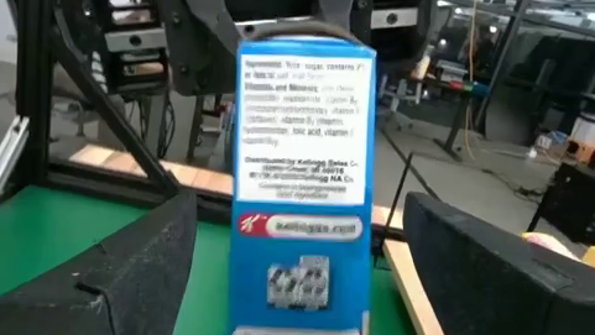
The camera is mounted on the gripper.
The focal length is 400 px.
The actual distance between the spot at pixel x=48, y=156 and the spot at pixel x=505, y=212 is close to 3.29 metres.
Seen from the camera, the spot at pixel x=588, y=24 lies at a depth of 4.12 metres.
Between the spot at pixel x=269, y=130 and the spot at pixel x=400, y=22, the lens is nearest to the spot at pixel x=269, y=130.
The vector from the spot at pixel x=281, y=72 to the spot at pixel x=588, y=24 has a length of 5.16 metres.
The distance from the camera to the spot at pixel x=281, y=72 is 0.11 metres.
